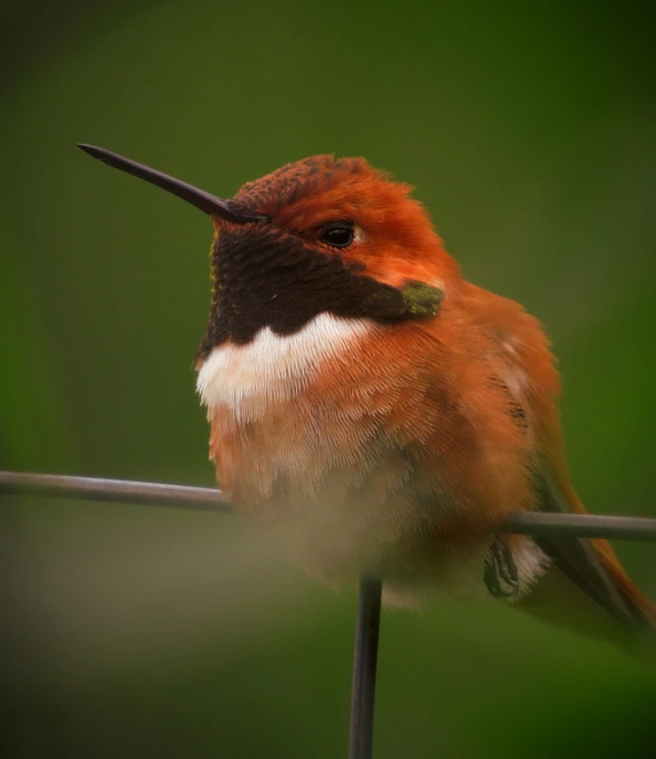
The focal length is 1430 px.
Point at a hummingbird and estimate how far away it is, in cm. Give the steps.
Location: (384, 400)
Opposite edges: (102, 148), (614, 639)
Size in pixels = sqrt((614 - 102)**2 + (639 - 148)**2) = 709 px
Actual size ~ 5.9 cm
Depth = focal length * actual size / size in pixels = 1430 * 5.9 / 709 = 11.9 cm
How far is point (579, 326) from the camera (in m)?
0.078
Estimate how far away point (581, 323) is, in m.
0.078
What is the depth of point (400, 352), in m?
0.116
